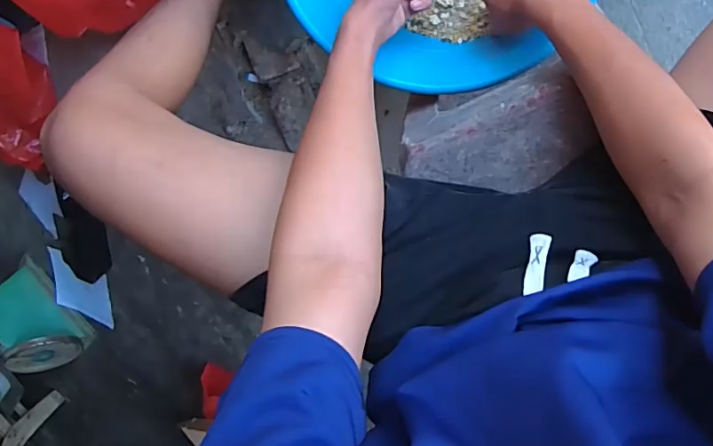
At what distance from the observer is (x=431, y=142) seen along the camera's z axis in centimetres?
54.2

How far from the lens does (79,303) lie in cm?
156.0

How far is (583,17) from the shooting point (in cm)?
41.0

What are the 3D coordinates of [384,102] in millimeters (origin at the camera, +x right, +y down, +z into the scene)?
(51, -222, 999)

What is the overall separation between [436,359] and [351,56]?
278 millimetres

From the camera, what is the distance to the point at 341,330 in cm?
35.2

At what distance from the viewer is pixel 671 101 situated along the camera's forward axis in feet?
1.070

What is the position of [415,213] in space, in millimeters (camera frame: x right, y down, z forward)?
(51, -9, 470)

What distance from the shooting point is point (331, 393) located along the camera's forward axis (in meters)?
0.314

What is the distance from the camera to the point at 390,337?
1.460 feet

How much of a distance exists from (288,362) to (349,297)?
0.077 meters

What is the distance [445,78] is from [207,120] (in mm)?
668

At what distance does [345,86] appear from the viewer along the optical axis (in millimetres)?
475

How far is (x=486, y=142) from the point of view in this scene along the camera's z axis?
520 mm

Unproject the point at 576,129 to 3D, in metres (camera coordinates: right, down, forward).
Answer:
(0.209, -0.087, 0.486)
